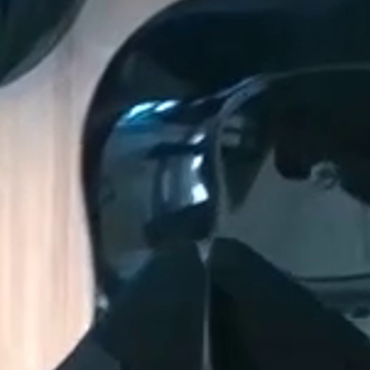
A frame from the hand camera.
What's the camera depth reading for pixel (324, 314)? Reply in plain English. Its depth is about 8.1 cm.
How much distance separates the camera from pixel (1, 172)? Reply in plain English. 18.5 cm, roughly.
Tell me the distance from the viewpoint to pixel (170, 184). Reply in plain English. It's about 14.6 cm away.
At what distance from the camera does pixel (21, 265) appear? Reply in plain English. It's roughly 18.8 cm from the lens.
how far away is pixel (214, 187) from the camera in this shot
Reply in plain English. Around 14.5 cm.
